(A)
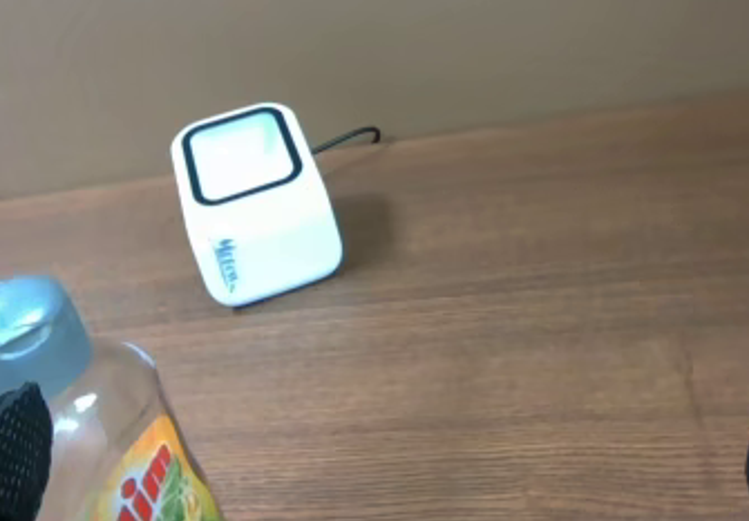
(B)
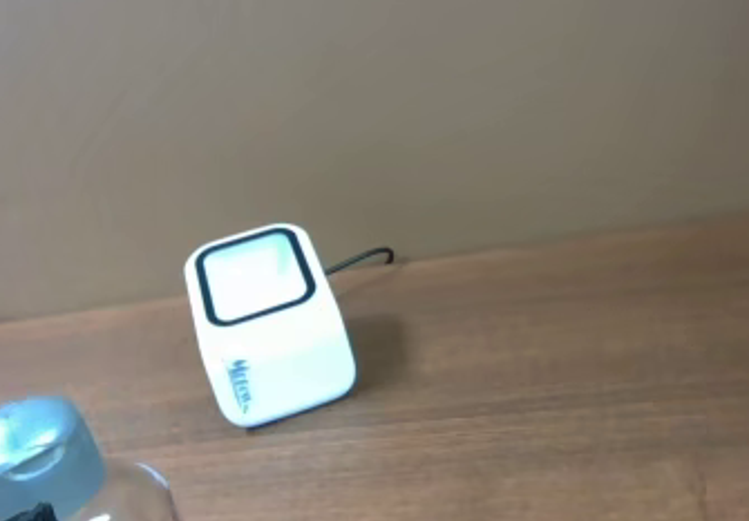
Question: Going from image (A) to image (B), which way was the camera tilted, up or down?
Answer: Up

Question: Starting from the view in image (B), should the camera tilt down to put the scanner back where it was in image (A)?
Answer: Yes

